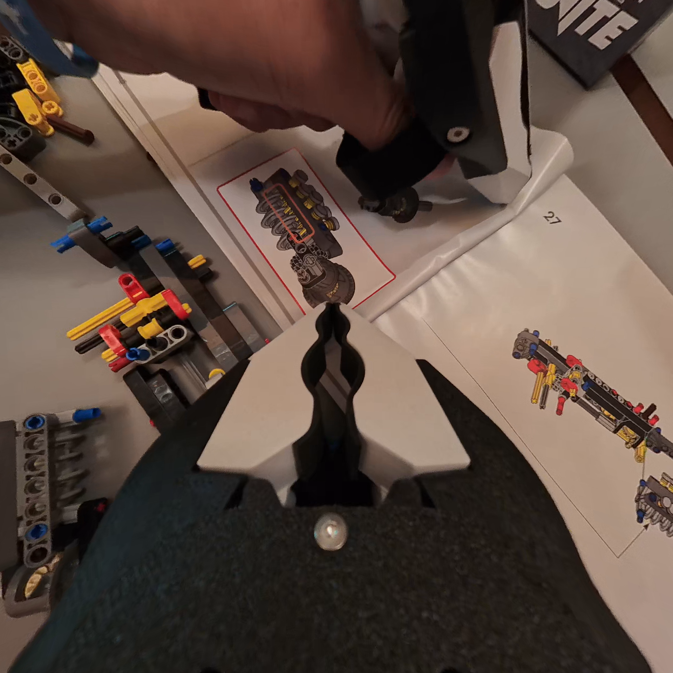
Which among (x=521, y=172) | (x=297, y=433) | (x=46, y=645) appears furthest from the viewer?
(x=521, y=172)

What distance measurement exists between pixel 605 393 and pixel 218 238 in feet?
0.748

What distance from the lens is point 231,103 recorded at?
112mm

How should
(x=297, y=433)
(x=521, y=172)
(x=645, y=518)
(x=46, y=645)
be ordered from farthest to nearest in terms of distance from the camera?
(x=645, y=518) > (x=521, y=172) > (x=297, y=433) > (x=46, y=645)

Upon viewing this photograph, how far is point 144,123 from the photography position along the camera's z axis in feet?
0.504

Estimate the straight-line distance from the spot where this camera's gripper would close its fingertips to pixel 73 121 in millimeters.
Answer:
176

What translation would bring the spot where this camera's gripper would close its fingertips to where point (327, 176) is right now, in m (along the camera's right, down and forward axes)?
(-0.004, -0.074, 0.005)

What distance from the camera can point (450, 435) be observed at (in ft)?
0.232

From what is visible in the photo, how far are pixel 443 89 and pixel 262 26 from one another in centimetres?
5.1

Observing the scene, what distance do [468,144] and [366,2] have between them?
46 mm

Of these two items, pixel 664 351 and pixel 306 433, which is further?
pixel 664 351

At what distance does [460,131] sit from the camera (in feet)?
0.268

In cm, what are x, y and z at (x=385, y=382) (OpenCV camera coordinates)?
(1.5, 1.4, 8.7)

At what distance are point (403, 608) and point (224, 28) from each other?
0.134 metres

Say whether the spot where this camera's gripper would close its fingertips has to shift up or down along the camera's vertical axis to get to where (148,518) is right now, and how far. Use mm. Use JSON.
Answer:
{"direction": "down", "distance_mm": 51}

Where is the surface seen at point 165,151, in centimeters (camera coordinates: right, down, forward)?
(-9.2, -9.9, 15.2)

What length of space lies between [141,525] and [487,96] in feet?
0.418

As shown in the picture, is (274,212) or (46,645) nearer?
(46,645)

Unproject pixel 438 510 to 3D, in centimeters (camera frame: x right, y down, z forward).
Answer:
(2.0, 3.5, 5.6)

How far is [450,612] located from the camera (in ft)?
0.134

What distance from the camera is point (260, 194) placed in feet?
0.501

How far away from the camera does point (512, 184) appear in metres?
0.130

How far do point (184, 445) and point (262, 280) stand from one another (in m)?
0.095

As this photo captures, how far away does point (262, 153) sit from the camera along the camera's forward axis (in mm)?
156

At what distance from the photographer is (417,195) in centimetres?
15.7

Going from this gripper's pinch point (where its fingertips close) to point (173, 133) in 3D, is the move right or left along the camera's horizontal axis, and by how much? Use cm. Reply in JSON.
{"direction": "left", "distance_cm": 8.8}

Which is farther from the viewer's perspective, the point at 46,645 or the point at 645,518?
the point at 645,518
